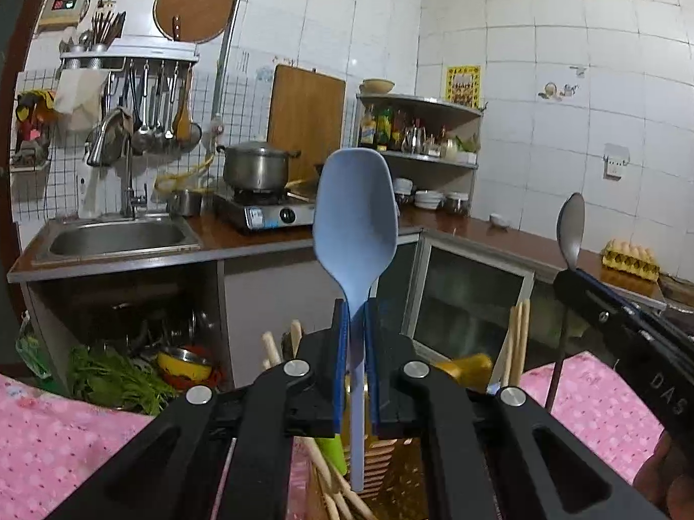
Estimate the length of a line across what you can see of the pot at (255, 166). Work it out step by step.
Actual size ≈ 17.8 cm
Opposite edges: (258, 141), (258, 192)
Size in the image = 192 - 141 = 51 px
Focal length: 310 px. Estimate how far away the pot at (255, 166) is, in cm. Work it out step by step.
Distance from the camera = focal length * actual size / size in the image = 310 * 17.8 / 51 = 108.2 cm
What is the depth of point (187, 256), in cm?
72.1
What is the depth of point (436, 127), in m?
1.768
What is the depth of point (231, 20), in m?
1.071
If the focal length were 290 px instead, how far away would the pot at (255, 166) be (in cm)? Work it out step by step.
Distance from the camera = focal length * actual size / size in the image = 290 * 17.8 / 51 = 101.2 cm
